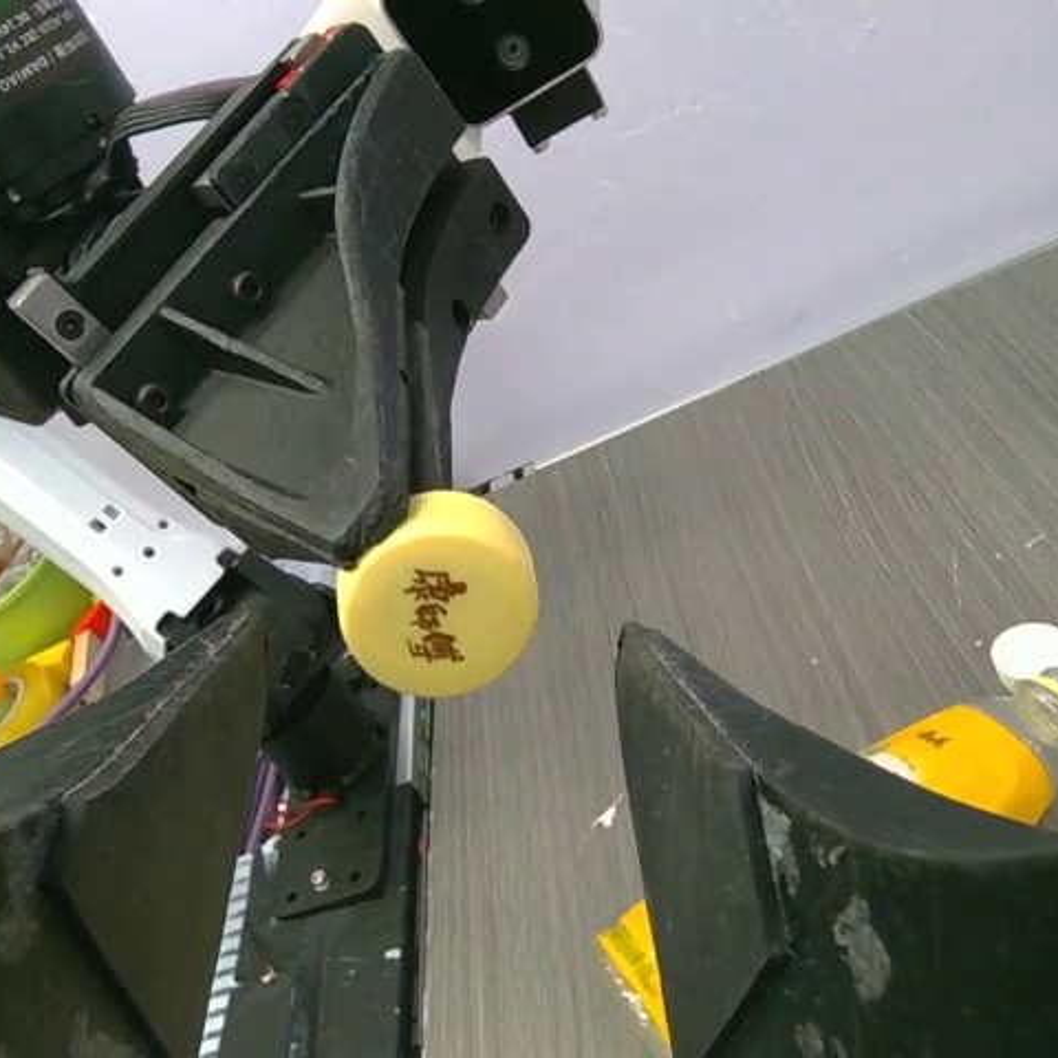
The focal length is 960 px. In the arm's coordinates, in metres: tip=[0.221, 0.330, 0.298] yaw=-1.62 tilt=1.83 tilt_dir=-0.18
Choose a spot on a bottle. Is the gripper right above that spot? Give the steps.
Bottle: at (984, 754)
Where the gripper would land: (435, 639)
Offset right in the image ≈ 0.105 m
Offset up in the image ≈ 0.125 m (as if seen from straight overhead; perspective puts the point's pixel below the landing spot)
Image right, in the arm's axes = (cos(yaw), sin(yaw)) = (cos(-1.62), sin(-1.62)) = (-0.049, -0.999)
Image up, in the arm's axes = (-sin(yaw), cos(yaw)) = (0.999, -0.049)
Move = offset right * image right + offset up * image up = 0.105 * (-0.049, -0.999) + 0.125 * (0.999, -0.049) = (0.120, -0.111) m
Target = tip + move = (0.221, 0.330) + (0.120, -0.111) = (0.341, 0.219) m
Length of the move = sqrt(0.120^2 + (-0.111)^2) = 0.163 m
Lined up (within 0.02 m)? 0.163 >= 0.02, so no
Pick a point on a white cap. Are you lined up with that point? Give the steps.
White cap: at (1030, 649)
Where the gripper would land: (435, 639)
Offset right in the image ≈ 0.148 m
Offset up in the image ≈ 0.189 m
Image right, in the arm's axes = (cos(yaw), sin(yaw)) = (cos(-1.62), sin(-1.62)) = (-0.049, -0.999)
Image up, in the arm's axes = (-sin(yaw), cos(yaw)) = (0.999, -0.049)
Move = offset right * image right + offset up * image up = 0.148 * (-0.049, -0.999) + 0.189 * (0.999, -0.049) = (0.182, -0.157) m
Target = tip + move = (0.221, 0.330) + (0.182, -0.157) = (0.403, 0.173) m
Length of the move = sqrt(0.182^2 + (-0.157)^2) = 0.240 m
Lined up (within 0.02 m)? 0.240 >= 0.02, so no
